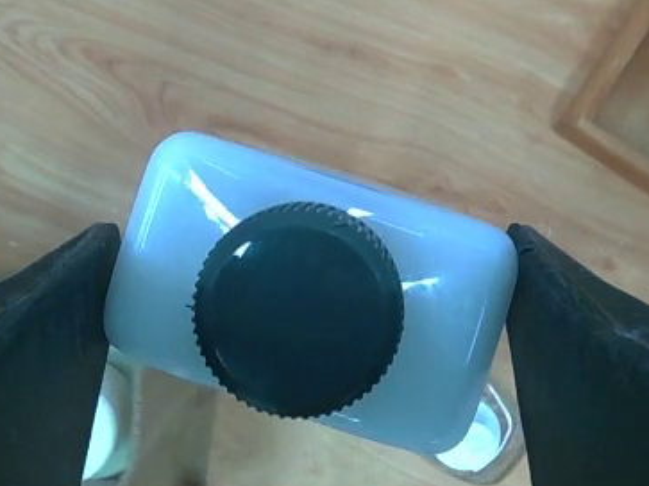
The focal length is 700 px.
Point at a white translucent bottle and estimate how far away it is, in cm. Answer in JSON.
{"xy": [331, 297], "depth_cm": 11.0}
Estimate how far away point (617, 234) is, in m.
0.474
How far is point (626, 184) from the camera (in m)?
0.477
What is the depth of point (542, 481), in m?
0.118
